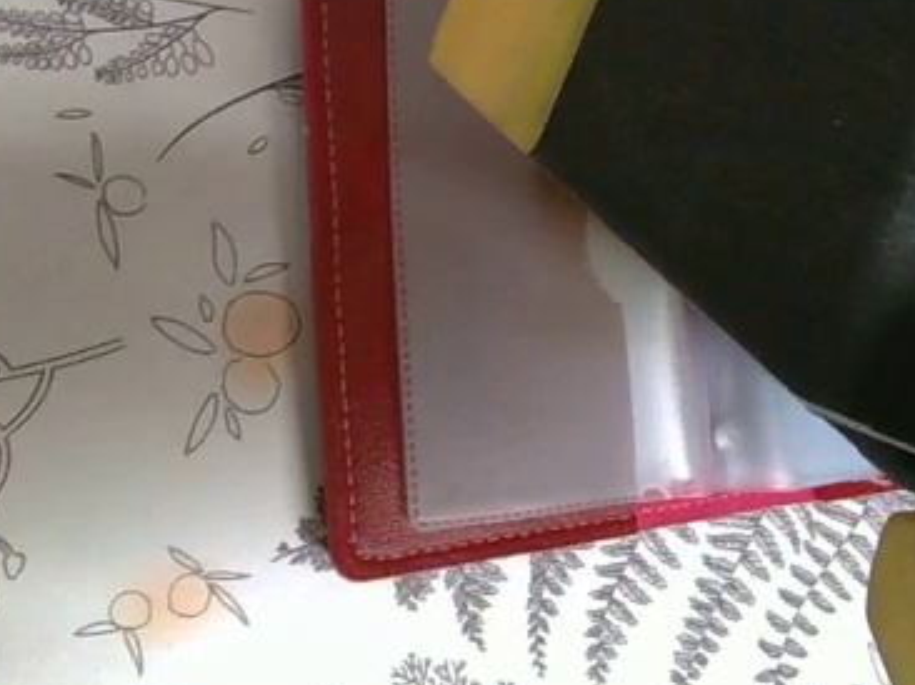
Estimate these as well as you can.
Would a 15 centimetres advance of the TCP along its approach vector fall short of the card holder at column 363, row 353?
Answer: nope
